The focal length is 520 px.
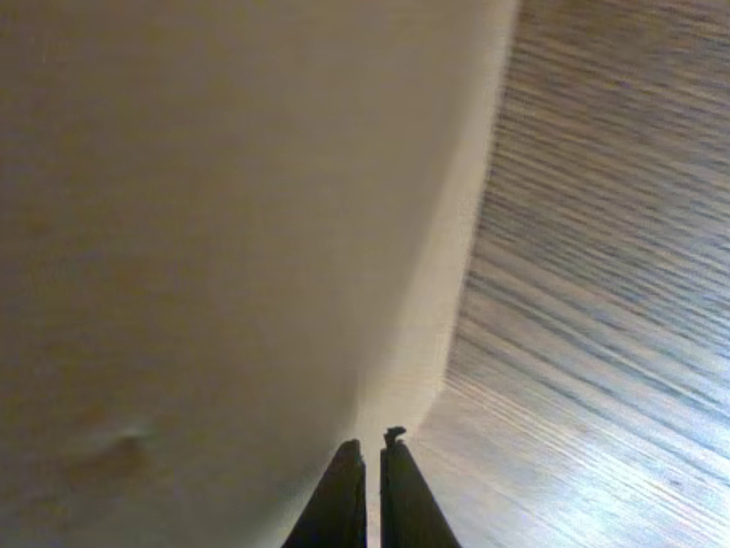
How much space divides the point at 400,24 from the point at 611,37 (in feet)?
0.118

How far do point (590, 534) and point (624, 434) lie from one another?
58 millimetres

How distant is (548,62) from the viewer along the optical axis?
93 mm

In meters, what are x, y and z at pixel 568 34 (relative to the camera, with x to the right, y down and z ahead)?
(0.035, -0.041, 0.089)

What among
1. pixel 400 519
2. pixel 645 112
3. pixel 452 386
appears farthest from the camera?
pixel 452 386

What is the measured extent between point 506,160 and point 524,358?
0.058m

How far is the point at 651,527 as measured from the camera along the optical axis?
0.502 ft

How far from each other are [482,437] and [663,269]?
0.092m

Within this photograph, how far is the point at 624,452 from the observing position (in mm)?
141

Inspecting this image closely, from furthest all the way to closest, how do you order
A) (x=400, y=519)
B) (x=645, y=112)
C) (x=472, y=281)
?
(x=472, y=281) > (x=645, y=112) > (x=400, y=519)

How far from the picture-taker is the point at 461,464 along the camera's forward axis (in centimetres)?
19.2

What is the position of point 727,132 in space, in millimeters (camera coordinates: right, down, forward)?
(59, -23, 84)

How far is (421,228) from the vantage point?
0.122 meters

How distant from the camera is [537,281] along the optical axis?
0.123m

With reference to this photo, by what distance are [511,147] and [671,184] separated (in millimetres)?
31

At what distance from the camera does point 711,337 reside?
10.7 cm

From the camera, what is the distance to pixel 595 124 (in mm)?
95

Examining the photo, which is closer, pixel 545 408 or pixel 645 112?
pixel 645 112

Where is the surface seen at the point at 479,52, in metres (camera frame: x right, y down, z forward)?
(0.021, -0.041, 0.097)

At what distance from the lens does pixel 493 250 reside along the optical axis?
0.411 ft

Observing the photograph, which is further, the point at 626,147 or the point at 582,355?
the point at 582,355

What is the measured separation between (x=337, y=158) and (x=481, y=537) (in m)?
0.184

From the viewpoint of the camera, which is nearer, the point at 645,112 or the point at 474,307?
the point at 645,112
